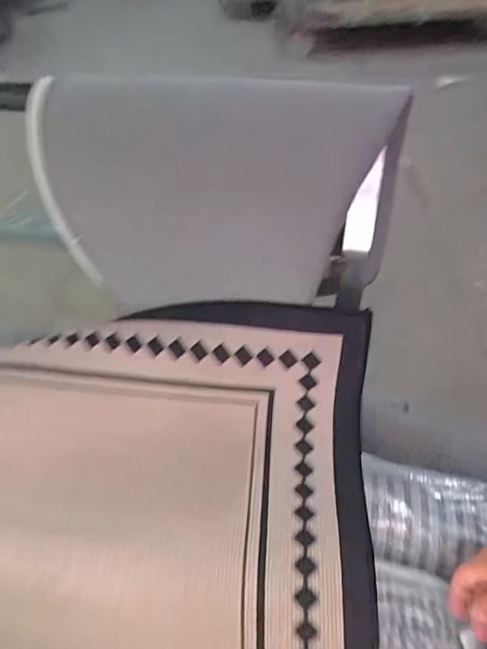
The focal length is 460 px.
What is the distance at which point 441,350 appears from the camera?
4.296ft

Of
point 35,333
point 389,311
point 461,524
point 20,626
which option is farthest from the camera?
point 389,311

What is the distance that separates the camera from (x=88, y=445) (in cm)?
62.2

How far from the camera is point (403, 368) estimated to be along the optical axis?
1.316 metres

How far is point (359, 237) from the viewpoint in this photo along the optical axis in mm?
659

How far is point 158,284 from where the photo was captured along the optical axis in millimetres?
727

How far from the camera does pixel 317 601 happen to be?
509mm

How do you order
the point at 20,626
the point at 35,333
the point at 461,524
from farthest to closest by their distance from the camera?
the point at 35,333, the point at 461,524, the point at 20,626

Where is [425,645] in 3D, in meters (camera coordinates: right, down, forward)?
(0.198, 0.349, 0.505)

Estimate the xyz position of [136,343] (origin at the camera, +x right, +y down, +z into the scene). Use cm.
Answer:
(-14.9, 2.6, 65.0)

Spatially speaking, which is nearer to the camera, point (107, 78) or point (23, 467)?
point (23, 467)

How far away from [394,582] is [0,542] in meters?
0.473

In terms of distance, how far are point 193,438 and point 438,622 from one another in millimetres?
354

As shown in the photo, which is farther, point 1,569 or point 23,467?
point 23,467

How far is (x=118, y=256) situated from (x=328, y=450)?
0.418 m

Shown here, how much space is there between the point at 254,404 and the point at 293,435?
6.9 cm

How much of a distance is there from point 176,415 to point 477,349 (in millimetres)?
1019

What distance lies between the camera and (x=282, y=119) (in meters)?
0.700

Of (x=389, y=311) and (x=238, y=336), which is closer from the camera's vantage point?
(x=238, y=336)

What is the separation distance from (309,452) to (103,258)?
0.421 meters

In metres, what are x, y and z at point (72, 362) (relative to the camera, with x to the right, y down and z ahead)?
(-0.238, 0.054, 0.647)

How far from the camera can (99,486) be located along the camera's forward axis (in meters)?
0.603

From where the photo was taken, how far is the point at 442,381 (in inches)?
50.61
